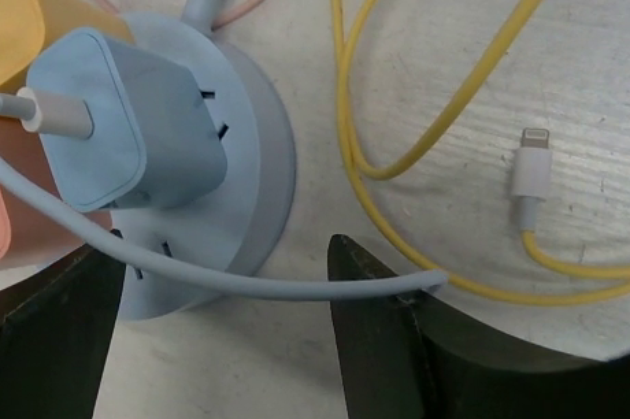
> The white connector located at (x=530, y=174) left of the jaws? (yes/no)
no
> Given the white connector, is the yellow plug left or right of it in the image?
left
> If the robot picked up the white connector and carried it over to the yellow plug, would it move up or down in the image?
up
